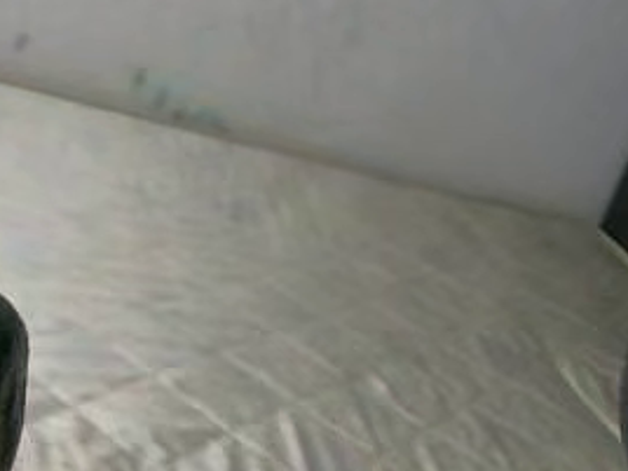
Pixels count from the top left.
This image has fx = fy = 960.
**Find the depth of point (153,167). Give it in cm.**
Approximately 129.5cm.

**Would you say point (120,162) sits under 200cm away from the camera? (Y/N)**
Y

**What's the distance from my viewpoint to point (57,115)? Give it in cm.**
Point (57,115) sits about 135.2cm away.

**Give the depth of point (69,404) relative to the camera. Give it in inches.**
Roughly 30.3in.

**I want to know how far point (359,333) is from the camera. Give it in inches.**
I'd say 41.1in.

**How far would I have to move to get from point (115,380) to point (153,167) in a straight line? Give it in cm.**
It comes to 52.7cm.

